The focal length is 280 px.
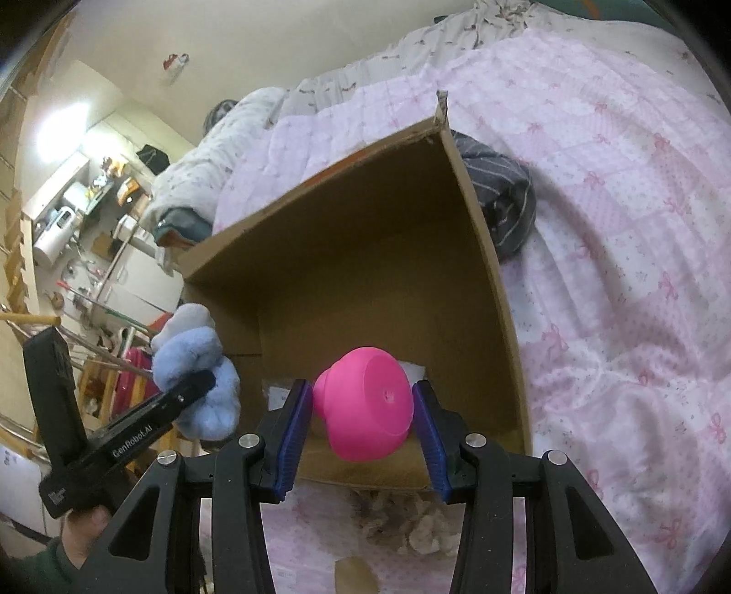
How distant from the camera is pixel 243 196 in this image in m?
0.57

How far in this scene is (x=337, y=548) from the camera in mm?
192

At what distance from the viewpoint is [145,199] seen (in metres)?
2.16

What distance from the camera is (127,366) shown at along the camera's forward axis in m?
1.09

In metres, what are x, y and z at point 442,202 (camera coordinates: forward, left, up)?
(0.196, -0.060, 0.087)

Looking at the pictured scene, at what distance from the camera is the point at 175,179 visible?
1.941 ft

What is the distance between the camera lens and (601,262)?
0.17 meters

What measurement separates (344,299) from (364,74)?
0.90 meters

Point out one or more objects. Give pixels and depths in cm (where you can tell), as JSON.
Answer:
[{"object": "pink squishy toy", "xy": [366, 407], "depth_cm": 9.3}, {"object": "pink bedspread", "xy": [617, 229]}]

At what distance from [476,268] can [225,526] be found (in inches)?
8.63

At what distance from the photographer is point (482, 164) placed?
212mm

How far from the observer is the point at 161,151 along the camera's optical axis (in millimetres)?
2183

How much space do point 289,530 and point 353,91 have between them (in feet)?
3.37

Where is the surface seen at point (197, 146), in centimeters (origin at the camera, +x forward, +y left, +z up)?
(132.2, 106.4, 109.2)

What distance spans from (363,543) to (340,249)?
271 mm

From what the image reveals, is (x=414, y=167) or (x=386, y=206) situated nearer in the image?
(x=414, y=167)

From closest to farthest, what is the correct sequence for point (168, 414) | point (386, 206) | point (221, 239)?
point (168, 414) < point (386, 206) < point (221, 239)

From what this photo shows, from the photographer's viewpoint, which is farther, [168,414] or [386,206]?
[386,206]
